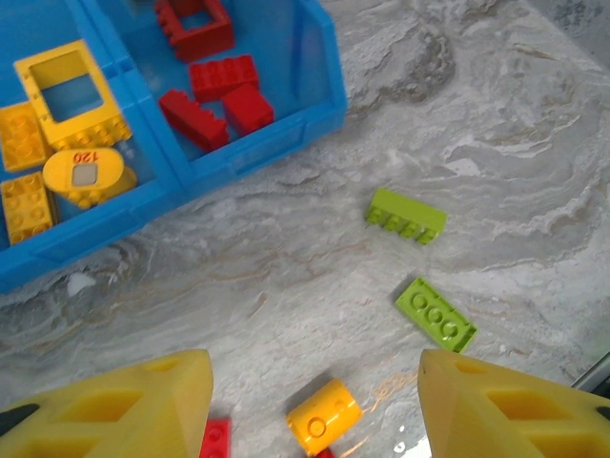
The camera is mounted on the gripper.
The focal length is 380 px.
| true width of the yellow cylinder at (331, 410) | 3.3 cm. |
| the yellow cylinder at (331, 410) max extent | 4.7 cm. |
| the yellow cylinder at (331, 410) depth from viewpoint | 25.8 cm. |
